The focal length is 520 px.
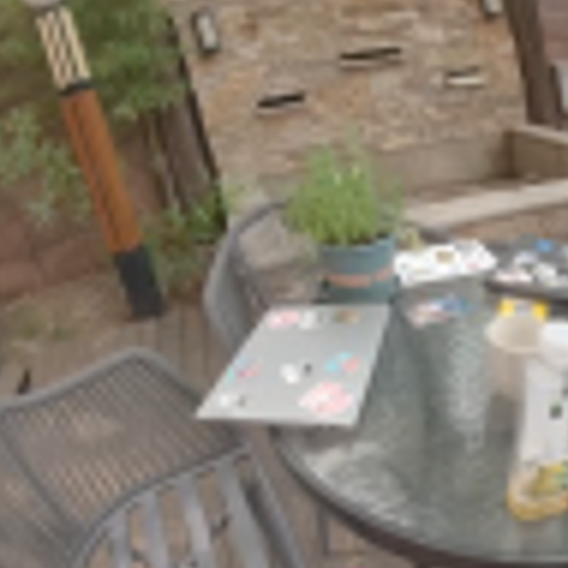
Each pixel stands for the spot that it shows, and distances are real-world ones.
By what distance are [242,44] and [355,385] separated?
3216mm

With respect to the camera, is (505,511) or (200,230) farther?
(200,230)

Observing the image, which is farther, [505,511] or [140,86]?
[140,86]

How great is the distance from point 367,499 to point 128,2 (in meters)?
3.084

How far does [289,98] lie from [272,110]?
0.153m

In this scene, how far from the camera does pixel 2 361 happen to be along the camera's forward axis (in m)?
2.836

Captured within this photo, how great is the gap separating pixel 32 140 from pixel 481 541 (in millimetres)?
2724

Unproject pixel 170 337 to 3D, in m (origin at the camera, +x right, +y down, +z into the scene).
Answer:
(-0.604, 0.279, 2.734)

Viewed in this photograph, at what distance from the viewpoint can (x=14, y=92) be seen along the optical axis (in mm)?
2647

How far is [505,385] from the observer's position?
0.586m

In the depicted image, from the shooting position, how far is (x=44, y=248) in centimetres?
335.4

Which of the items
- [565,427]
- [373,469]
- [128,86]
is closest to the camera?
[565,427]

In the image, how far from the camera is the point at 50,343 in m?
3.028

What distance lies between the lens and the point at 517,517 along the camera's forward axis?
0.434 metres

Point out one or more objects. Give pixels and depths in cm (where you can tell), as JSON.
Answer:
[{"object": "clear bottle", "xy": [553, 409]}, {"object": "stone wall", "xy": [367, 38], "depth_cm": 340.9}, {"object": "potted plant", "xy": [343, 212], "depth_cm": 84.5}, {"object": "dark metal mesh chair", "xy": [50, 487]}]

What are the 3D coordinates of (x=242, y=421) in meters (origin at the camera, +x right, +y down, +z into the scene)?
(-0.051, 0.170, 0.632)

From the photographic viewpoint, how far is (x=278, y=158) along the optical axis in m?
3.617

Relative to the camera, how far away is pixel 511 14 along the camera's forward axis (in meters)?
3.457
